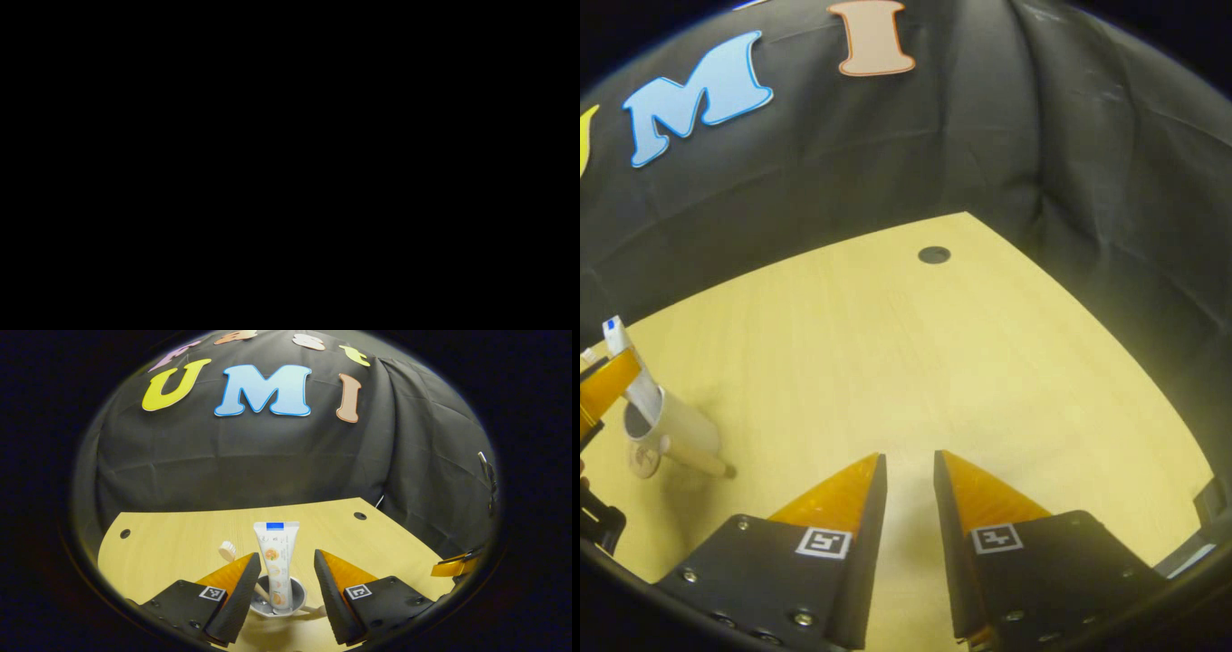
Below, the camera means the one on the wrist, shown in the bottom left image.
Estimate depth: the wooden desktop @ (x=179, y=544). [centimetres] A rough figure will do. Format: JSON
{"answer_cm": 28}

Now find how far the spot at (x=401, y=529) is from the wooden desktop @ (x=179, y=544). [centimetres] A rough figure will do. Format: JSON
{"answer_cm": 76}

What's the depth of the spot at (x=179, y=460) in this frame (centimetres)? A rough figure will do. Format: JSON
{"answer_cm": 45}

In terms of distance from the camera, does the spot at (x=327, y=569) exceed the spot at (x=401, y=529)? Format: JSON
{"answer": false}

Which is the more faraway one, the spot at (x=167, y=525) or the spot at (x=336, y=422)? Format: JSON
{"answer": "spot at (x=336, y=422)"}

